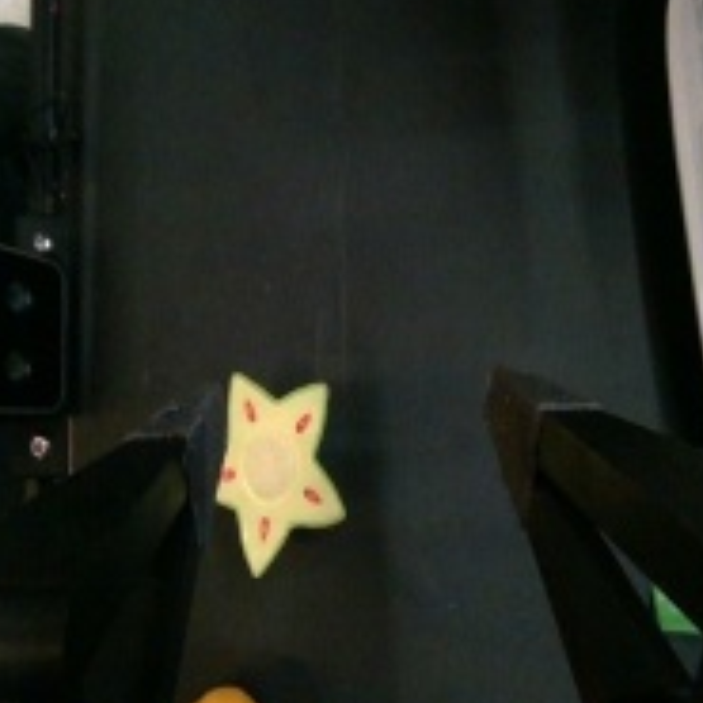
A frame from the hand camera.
Report the point-to-point distance between the point at (613,400) and the point at (13,670). [millimeters] Format: JSON

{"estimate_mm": 230}

Checking: how far is the point at (39,670) from my camera right now, in millimeters? Format: JSON

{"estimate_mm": 59}

Of the point at (613,400) and the point at (43,685), which sits deeper in the scene? Format: JSON

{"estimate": "point at (613,400)"}

In this picture, how far from the camera is the point at (13,670), in millimeters? Format: JSON

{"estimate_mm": 58}

